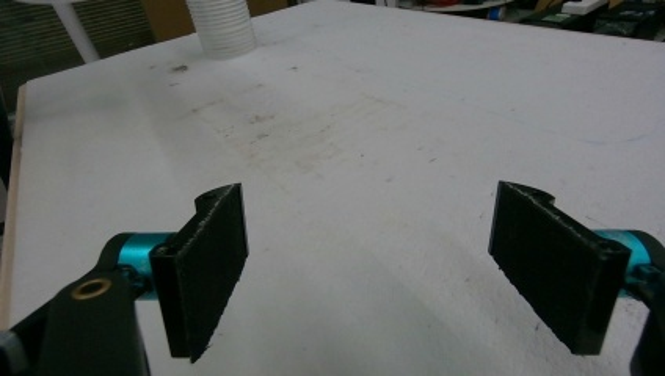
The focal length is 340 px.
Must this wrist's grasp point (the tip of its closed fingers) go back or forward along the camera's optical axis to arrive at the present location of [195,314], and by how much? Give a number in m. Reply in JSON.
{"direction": "back", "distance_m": 0.042}

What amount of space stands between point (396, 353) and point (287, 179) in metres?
0.122

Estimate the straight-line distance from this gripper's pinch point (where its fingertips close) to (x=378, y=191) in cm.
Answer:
8.2

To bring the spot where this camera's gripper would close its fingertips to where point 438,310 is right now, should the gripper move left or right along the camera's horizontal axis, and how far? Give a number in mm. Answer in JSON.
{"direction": "right", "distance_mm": 33}

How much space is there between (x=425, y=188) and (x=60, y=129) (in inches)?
13.21

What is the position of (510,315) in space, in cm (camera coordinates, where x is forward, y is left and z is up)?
(12.7, -6.7, -4.8)

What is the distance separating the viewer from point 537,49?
0.331 meters

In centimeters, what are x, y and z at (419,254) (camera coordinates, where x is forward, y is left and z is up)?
(15.5, -4.0, -3.0)

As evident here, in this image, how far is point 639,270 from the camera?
6.4cm

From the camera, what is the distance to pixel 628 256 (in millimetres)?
61

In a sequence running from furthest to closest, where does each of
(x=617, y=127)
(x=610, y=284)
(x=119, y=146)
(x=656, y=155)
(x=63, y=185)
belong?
(x=119, y=146)
(x=63, y=185)
(x=617, y=127)
(x=656, y=155)
(x=610, y=284)

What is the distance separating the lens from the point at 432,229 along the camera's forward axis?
6.52 inches

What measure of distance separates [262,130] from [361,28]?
0.271 m

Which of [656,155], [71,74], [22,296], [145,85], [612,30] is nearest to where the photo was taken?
[22,296]

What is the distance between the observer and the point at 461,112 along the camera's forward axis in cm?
25.1

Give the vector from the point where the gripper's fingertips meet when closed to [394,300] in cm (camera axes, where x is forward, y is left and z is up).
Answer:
(2.6, -1.7, -3.9)

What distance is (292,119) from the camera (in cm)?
27.4

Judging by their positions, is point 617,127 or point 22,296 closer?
point 22,296

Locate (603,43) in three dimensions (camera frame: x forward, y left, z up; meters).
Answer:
(0.322, -0.258, 0.138)

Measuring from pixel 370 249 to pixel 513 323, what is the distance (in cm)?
6.4

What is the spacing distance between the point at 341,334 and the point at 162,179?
0.166 m

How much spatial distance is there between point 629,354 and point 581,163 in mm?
113

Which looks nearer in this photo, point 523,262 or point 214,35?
point 523,262

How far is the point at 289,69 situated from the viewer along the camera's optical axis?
36.7cm

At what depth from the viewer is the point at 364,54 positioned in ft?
1.239

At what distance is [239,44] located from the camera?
41.9cm

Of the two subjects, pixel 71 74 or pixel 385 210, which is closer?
pixel 385 210
